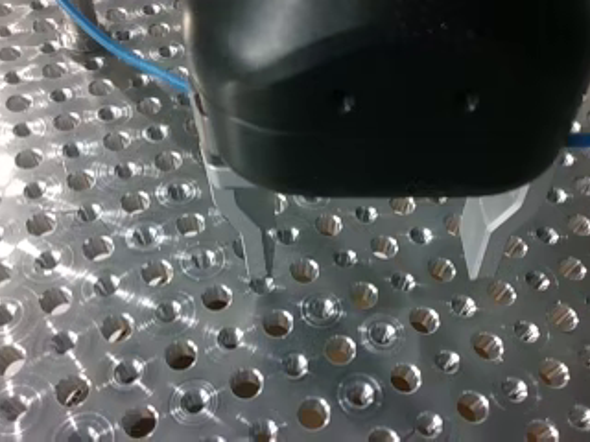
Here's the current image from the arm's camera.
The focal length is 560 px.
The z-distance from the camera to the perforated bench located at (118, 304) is 16.7 cm.
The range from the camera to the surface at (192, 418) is 14.8 cm.
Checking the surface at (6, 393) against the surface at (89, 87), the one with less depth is the surface at (6, 393).
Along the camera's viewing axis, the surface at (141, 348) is 15.9 cm out.
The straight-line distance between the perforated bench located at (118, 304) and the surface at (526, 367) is 12.1 cm.
